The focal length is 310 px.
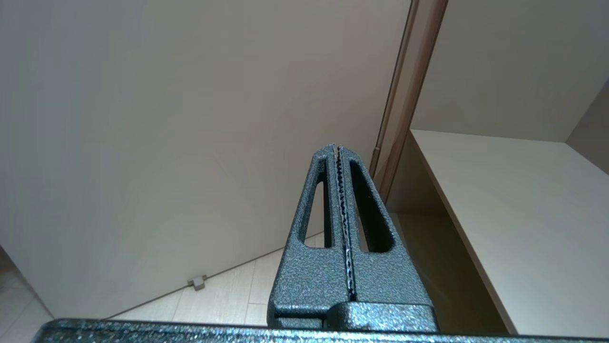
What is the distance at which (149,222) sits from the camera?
2.445ft

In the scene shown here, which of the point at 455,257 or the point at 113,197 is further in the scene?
the point at 455,257

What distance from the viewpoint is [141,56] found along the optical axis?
0.548 m

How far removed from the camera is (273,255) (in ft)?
3.330

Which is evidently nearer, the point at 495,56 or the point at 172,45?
the point at 172,45

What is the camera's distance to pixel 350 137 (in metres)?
0.914

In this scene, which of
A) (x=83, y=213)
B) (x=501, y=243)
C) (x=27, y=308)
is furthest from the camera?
(x=27, y=308)

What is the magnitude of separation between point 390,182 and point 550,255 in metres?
0.558

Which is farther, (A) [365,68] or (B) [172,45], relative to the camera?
(A) [365,68]

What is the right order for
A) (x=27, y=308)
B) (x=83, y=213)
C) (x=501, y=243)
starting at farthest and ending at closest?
(x=27, y=308)
(x=83, y=213)
(x=501, y=243)

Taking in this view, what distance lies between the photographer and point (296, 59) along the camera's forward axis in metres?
0.688

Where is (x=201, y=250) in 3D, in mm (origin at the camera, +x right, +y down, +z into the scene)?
(-289, 231, 880)

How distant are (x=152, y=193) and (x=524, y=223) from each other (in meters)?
0.772

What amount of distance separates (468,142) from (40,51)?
0.948 meters

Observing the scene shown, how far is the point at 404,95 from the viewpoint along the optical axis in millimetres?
858

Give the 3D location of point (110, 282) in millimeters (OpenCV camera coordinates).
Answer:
(-497, 291, 791)

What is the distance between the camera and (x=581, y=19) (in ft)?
2.318

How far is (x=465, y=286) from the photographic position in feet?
2.810

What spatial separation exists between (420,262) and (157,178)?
750 mm

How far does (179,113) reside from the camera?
25.05 inches

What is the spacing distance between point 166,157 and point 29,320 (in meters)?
0.621

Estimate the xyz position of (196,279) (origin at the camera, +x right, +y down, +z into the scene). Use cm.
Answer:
(-31.7, 32.8, 91.5)

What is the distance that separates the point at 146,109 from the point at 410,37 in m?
0.627
